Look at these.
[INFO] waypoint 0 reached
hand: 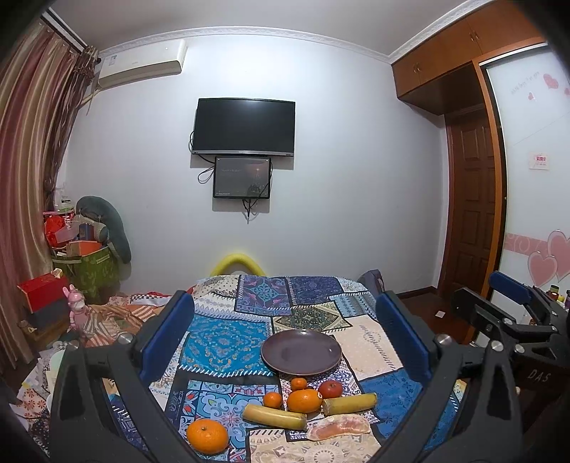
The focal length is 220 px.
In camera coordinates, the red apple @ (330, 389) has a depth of 0.3 meters.
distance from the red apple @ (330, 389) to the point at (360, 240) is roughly 1.6 meters
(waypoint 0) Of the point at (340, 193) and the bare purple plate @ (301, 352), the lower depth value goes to the bare purple plate @ (301, 352).
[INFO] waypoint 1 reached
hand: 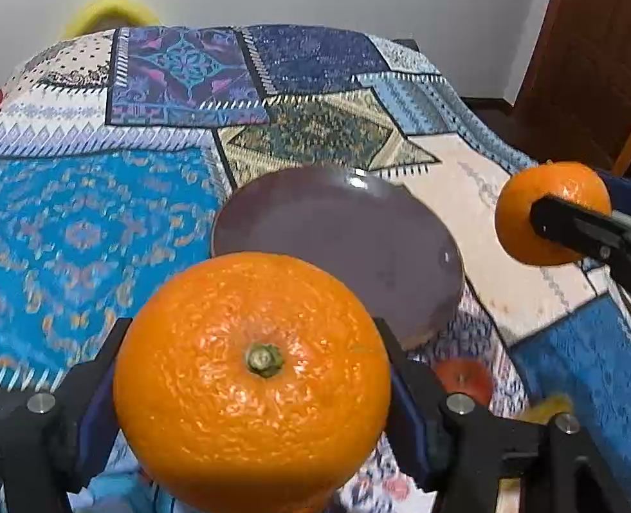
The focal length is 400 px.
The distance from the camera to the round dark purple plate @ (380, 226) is 0.3 meters.
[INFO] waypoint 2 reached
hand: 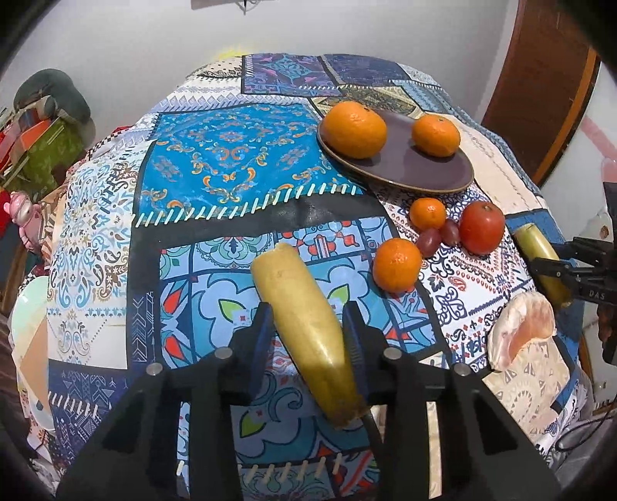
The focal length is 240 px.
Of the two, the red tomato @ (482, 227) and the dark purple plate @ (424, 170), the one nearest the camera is the red tomato.
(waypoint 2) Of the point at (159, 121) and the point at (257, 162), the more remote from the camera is the point at (159, 121).
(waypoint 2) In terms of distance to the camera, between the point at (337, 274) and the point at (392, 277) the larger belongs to the point at (337, 274).
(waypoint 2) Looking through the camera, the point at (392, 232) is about 0.2 meters away.
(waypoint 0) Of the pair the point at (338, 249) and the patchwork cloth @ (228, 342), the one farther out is the point at (338, 249).
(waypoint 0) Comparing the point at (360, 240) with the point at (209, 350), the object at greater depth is the point at (360, 240).
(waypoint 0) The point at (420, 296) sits 2.0 meters from the camera.
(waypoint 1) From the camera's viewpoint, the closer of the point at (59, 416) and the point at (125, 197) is the point at (59, 416).
